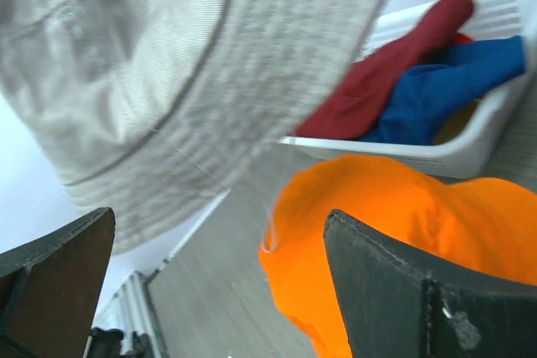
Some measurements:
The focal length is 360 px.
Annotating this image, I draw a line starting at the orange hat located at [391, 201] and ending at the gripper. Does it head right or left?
left

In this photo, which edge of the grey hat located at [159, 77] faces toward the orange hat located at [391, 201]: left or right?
right

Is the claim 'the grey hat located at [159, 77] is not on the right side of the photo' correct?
yes

